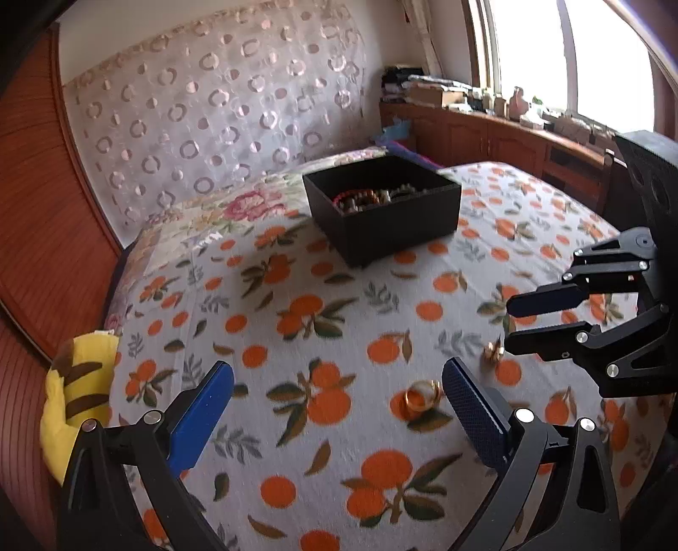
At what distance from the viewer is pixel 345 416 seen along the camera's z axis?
14.3cm

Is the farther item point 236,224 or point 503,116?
point 503,116

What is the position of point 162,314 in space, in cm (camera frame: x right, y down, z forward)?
(-18.8, 2.8, 23.2)

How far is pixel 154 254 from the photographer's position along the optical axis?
79.8cm

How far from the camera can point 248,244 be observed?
0.975 ft

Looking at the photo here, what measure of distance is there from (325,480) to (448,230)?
24.5cm

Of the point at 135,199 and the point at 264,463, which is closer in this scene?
the point at 264,463

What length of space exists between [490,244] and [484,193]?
137mm

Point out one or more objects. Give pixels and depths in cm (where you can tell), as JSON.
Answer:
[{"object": "patterned headboard cover", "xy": [220, 110], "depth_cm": 143.0}, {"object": "yellow striped plush toy", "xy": [76, 399]}, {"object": "wooden cabinet", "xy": [500, 135], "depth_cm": 105.2}, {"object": "gold bangle", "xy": [421, 395]}, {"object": "black box", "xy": [403, 221], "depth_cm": 22.0}]

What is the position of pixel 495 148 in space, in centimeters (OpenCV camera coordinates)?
(89.9, -80.0, 113.0)

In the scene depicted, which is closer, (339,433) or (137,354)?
(339,433)

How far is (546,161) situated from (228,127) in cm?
204.5

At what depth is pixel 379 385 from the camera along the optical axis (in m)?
0.155

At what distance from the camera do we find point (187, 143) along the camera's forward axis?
1465mm

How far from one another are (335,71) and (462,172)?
6.260 feet

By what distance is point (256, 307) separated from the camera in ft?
0.722

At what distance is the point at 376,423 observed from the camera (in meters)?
0.137

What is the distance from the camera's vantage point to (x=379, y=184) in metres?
0.320
